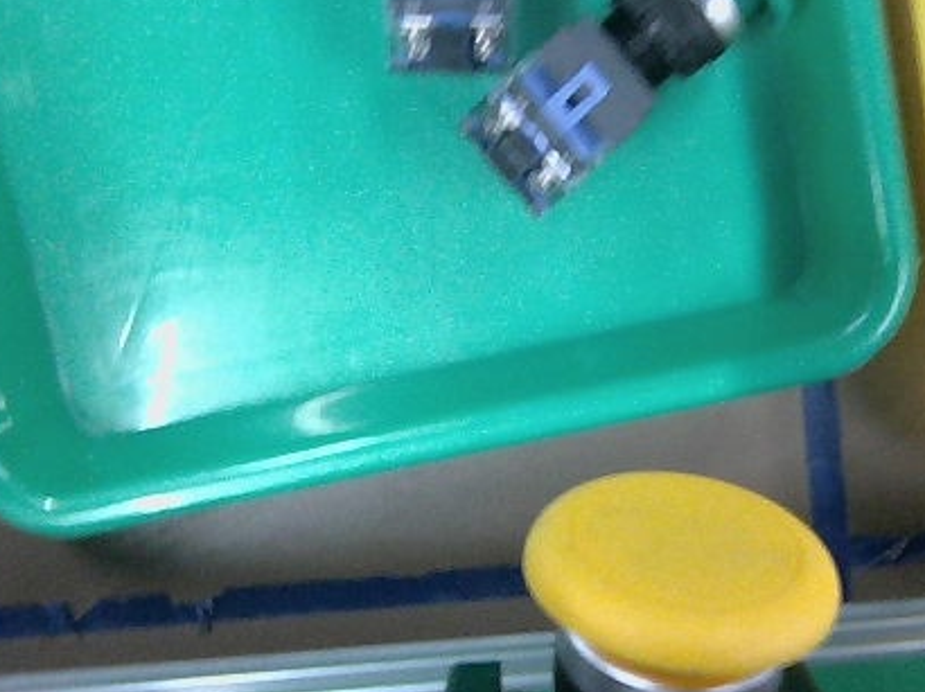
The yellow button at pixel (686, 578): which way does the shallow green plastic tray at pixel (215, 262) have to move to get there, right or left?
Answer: Right
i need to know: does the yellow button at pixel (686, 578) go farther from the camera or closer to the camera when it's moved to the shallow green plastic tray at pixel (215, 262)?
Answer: Farther
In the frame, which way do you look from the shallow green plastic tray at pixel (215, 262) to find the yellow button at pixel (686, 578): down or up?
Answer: Down
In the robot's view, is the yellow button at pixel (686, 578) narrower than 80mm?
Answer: Yes
